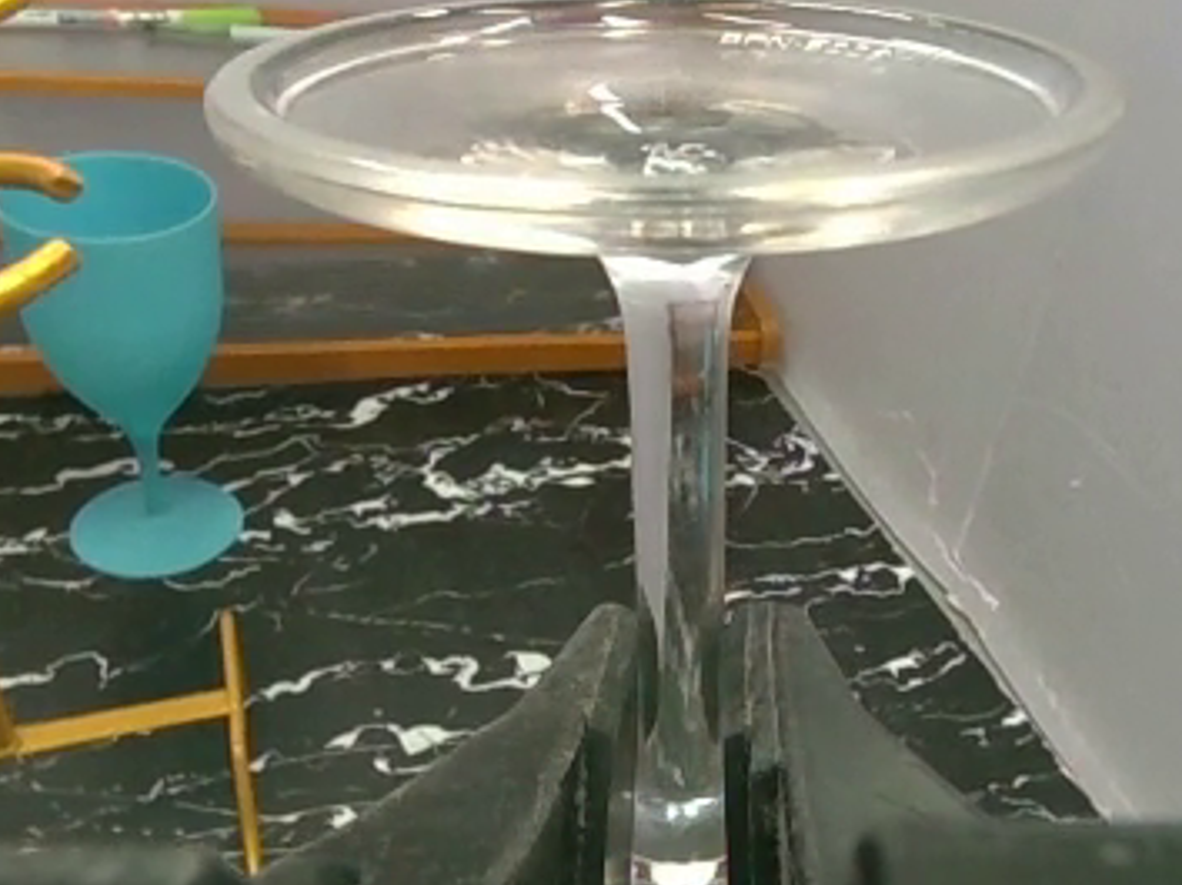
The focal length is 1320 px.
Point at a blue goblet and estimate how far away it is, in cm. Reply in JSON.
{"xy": [131, 328], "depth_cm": 51.6}
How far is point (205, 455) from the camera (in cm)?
65.8
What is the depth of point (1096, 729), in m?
0.57
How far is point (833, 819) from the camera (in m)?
0.08
